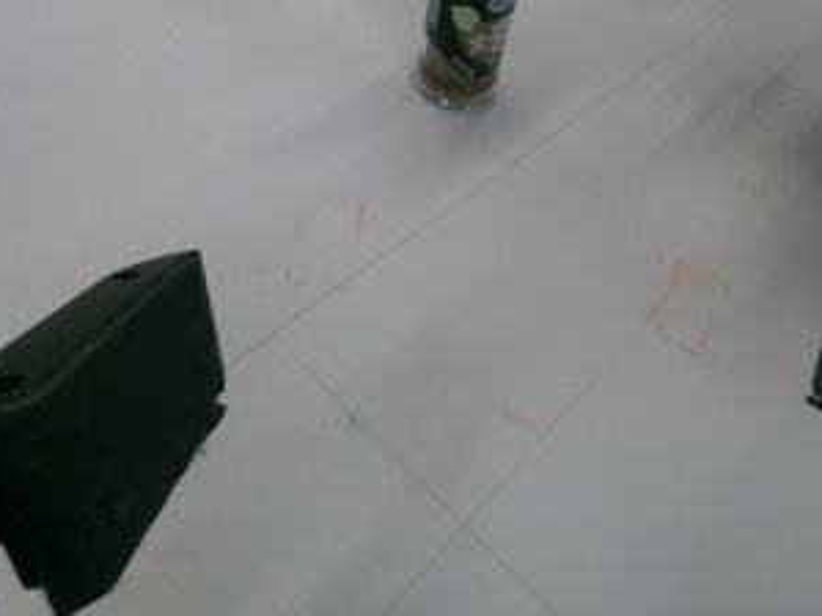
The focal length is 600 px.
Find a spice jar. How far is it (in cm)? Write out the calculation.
Position in the image: (471, 83)
Endpoints: (426, 41), (498, 58)
Size in the image = √((498 - 426)² + (58 - 41)²) = 74 px
Actual size ≈ 3.3 cm
Distance from the camera = focal length · actual size / size in the image = 600 · 3.3 / 74 = 26.8 cm
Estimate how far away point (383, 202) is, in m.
0.248
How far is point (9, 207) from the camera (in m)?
0.212
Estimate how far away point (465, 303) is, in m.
0.231
